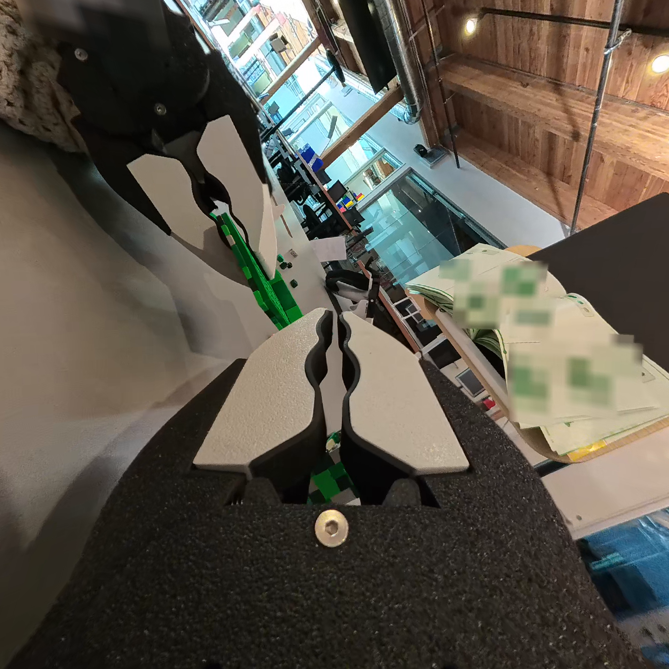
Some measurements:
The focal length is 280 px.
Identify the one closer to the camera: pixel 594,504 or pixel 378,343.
pixel 378,343
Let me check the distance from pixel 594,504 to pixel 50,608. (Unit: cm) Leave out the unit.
400.1
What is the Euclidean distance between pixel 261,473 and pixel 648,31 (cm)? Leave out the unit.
392.8
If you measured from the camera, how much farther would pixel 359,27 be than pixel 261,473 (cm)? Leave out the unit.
381.6
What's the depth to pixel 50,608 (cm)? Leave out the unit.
7.8
